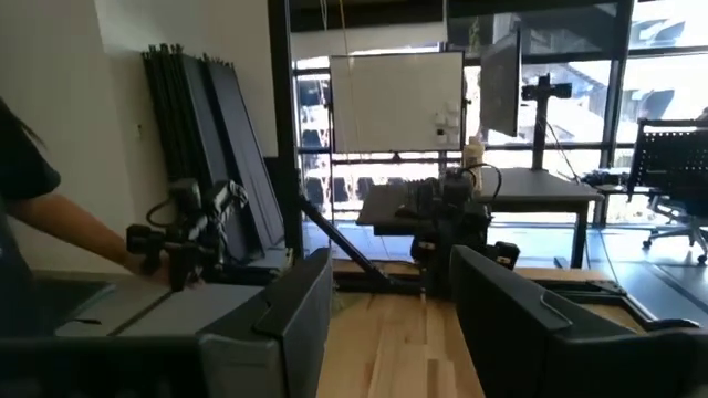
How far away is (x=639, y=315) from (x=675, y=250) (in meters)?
3.198

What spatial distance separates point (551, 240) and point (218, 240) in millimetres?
3220

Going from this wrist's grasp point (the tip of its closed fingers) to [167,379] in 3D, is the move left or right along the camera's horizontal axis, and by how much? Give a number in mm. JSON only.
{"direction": "left", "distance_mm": 30}

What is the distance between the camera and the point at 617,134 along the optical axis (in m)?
3.495

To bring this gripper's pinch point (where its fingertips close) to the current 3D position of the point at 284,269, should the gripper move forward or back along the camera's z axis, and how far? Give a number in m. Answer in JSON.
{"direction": "forward", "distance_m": 0.670}

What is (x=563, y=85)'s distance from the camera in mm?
1390

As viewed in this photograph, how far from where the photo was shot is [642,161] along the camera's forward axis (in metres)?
2.081

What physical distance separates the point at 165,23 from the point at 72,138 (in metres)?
1.122

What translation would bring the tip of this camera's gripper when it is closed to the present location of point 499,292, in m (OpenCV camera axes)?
(0.018, 0.001, -0.034)

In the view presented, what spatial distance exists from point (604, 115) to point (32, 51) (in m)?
4.720

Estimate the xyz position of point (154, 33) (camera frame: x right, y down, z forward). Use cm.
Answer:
(-159.0, -128.0, 273.4)

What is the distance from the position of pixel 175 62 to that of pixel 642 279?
376.6cm

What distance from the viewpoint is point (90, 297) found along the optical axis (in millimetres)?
1244

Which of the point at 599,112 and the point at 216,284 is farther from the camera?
the point at 599,112

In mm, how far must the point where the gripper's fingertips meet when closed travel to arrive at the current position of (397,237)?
1099

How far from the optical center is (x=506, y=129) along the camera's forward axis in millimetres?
1222

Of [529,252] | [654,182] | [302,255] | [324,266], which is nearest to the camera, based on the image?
[324,266]

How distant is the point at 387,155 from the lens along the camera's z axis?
3356 millimetres

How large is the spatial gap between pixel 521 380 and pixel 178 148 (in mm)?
3041

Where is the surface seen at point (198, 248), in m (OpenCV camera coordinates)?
(-0.346, 0.100, 0.760)

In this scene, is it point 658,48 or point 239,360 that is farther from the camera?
point 658,48

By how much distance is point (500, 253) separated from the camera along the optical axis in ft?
2.121

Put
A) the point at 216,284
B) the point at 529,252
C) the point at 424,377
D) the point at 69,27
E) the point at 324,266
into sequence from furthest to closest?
the point at 529,252, the point at 69,27, the point at 216,284, the point at 424,377, the point at 324,266

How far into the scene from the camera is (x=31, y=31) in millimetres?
2387

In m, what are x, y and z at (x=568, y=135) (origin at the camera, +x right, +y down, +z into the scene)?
(2.060, -0.654, 3.581)

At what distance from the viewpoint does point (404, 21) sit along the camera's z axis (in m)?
3.341

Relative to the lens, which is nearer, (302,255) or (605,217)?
(302,255)
